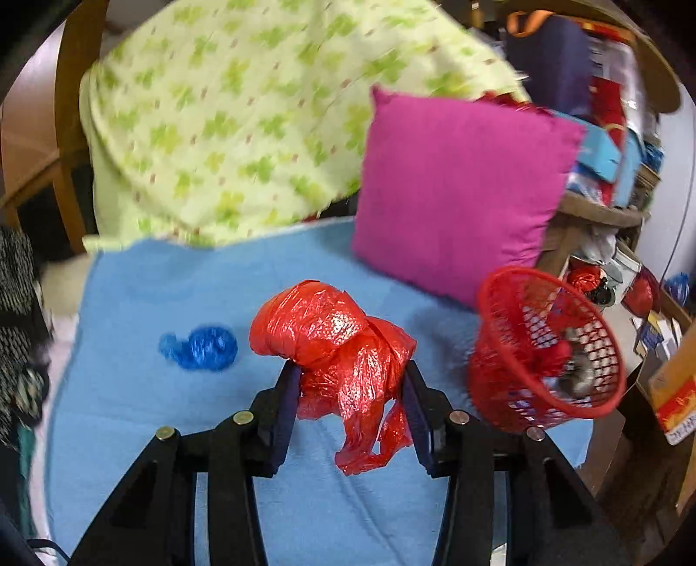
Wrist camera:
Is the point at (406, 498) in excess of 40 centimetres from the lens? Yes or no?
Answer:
no
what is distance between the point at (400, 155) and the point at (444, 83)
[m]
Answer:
approximately 0.300 metres
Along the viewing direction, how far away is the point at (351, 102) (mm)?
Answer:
approximately 597 millimetres
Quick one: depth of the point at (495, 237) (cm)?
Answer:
approximately 34.3 centimetres
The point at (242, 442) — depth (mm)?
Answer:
approximately 68 millimetres
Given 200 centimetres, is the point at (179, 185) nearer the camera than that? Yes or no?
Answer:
yes
